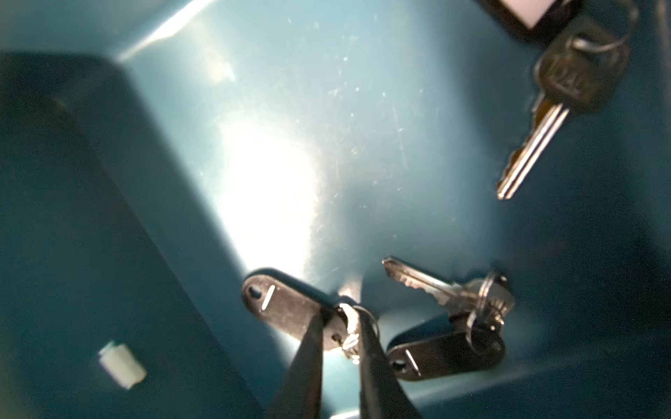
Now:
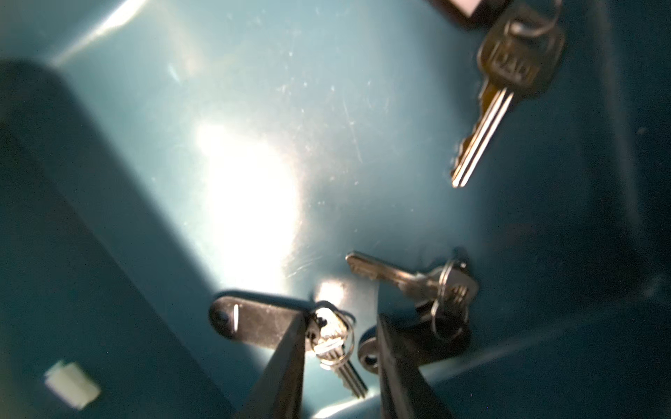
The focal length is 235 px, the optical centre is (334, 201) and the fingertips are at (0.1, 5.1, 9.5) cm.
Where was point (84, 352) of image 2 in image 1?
[131, 334]
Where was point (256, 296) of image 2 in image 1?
[294, 282]
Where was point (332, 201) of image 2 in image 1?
[373, 205]
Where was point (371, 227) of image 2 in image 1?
[410, 233]
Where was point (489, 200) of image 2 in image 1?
[530, 215]
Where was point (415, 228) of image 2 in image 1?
[454, 237]
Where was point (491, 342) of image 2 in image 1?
[525, 358]
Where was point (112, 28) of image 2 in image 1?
[176, 27]
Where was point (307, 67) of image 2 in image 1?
[360, 73]
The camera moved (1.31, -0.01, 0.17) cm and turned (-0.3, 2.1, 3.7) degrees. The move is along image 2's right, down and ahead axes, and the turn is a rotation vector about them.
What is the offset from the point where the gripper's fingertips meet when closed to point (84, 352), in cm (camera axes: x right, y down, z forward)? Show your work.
Same point in image 1: (131, 334)
Lens distortion: small
With the camera's turn undone = (131, 334) rotated by (0.3, -2.1, -3.7) degrees = (126, 350)
Shift in x = 126 - 84 = 42 px
Pixels from centre = 126 - 334 = -208 px
Depth = (focal length · move right - pixels from centre · move ahead) / shift = (235 · 1.31 - (-208) · 0.17) / 42 = (307.85 - (-35.36)) / 42 = 343.21 / 42 = 8.2 cm
Right of the camera ≈ -8.7 cm
Down from the camera ≈ 4.9 cm
From the fingertips = (right, down, depth) - fingertips = (-8.7, 4.9, 8.2) - (0.1, 5.1, 9.5) = (-8.8, -0.2, -1.3) cm
Is that point where the fingertips would close? no
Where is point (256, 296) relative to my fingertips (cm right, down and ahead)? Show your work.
Same point in image 1: (294, 282)
Lens distortion: small
With the camera's turn undone = (294, 282) rotated by (0.3, -2.1, -3.7) degrees = (290, 284)
Shift in x = 290 - 256 = 34 px
Pixels from centre = 290 - 334 = -44 px
Depth = (focal length · move right - pixels from centre · move ahead) / shift = (235 · 1.31 - (-44) · 0.17) / 34 = (307.85 - (-7.48)) / 34 = 315.33 / 34 = 9.3 cm
Right of the camera ≈ -3.1 cm
Down from the camera ≈ 3.5 cm
From the fingertips = (right, down, depth) - fingertips = (-3.1, 3.5, 9.3) - (0.1, 5.1, 9.5) = (-3.2, -1.6, -0.2) cm
Is that point where the fingertips would close? maybe
